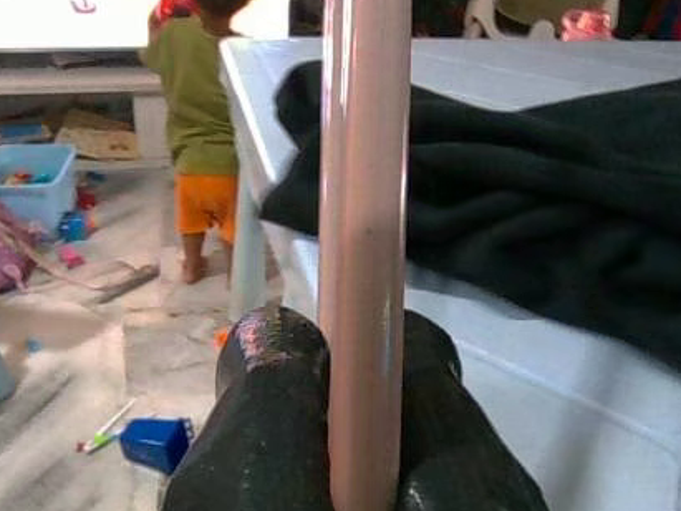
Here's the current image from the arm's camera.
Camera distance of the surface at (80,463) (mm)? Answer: 1053 mm
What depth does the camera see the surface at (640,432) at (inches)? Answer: 8.3 in
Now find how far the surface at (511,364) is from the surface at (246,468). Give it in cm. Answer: 18.8 cm
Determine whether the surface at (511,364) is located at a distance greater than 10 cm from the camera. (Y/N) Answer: Y
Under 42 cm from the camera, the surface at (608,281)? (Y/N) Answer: Y
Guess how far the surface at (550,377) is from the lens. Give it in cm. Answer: 23.0 cm
